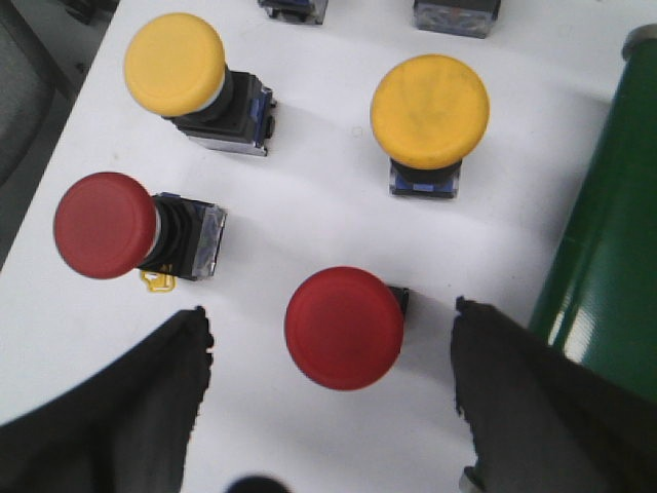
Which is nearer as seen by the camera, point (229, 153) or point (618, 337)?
point (618, 337)

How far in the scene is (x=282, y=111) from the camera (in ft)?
0.825

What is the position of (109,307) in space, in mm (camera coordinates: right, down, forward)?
(-111, 42, 254)

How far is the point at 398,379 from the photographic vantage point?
22.7 centimetres

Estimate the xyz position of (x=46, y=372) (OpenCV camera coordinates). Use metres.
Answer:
(-0.143, 0.075, 0.256)

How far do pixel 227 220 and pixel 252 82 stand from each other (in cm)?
6.9

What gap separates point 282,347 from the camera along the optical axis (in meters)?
0.237

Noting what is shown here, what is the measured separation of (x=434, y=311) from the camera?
0.746 ft

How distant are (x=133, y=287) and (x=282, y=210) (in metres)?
0.085

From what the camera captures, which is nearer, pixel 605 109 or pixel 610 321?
pixel 610 321

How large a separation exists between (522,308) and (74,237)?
0.597 ft

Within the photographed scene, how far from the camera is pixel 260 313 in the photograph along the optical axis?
0.241 metres

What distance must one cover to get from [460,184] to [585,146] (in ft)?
0.184

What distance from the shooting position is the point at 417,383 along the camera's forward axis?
0.738 feet

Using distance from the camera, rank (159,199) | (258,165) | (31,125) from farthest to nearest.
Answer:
1. (31,125)
2. (258,165)
3. (159,199)

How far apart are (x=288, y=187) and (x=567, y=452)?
0.188m

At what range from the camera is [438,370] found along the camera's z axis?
0.735ft

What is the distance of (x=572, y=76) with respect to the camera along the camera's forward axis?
23.0 cm

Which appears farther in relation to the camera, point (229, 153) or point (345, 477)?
point (229, 153)

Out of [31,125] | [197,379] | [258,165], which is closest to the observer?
[197,379]

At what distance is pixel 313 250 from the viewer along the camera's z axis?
240 mm

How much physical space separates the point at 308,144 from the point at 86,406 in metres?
0.187

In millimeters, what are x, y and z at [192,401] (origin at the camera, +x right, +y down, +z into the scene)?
(-29, 37, 106)
